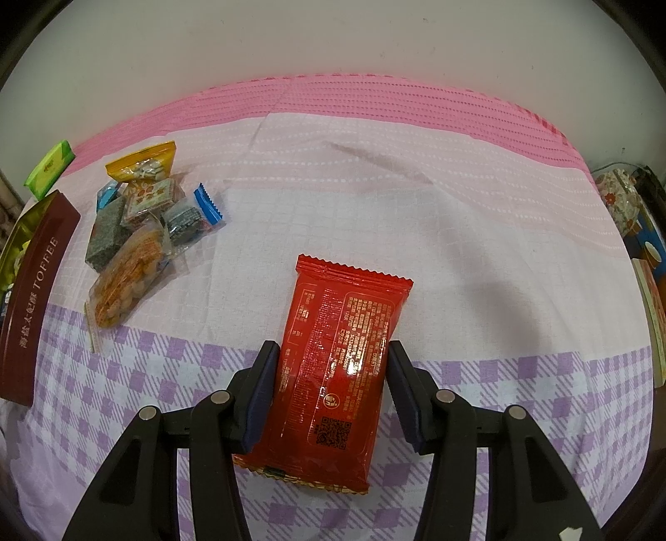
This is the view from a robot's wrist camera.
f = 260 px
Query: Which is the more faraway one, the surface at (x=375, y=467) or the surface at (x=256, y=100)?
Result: the surface at (x=256, y=100)
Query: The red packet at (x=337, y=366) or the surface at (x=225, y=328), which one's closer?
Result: the red packet at (x=337, y=366)
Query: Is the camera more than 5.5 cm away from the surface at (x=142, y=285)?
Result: yes
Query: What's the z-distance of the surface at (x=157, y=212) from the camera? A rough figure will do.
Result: 15 cm
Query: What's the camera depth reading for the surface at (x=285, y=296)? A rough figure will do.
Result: 14 cm
